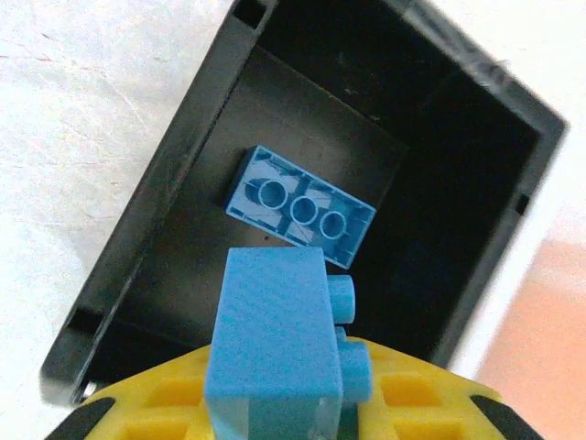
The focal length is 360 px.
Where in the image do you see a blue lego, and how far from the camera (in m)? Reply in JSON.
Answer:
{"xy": [276, 340], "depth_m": 0.055}

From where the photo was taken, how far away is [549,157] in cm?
12.6

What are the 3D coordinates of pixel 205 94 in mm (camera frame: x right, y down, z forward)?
(-20, -31, 88)

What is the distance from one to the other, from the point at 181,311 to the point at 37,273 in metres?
0.064

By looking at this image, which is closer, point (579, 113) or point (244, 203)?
point (244, 203)

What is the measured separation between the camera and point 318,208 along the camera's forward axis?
0.168 m

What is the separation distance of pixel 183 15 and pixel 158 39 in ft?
0.051

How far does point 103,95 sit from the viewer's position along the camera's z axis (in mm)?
151

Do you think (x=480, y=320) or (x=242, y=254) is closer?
(x=242, y=254)

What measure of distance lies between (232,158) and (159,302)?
76mm

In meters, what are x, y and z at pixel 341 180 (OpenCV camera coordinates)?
(0.028, -0.021, 0.185)

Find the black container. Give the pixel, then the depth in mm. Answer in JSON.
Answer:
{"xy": [157, 211], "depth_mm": 89}

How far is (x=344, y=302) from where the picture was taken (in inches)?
2.81

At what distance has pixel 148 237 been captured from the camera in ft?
0.292

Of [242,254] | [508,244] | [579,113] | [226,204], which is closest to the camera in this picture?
[242,254]

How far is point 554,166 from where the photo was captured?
12.8cm

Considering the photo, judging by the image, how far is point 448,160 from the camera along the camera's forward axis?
0.160 m

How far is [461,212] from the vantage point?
141mm
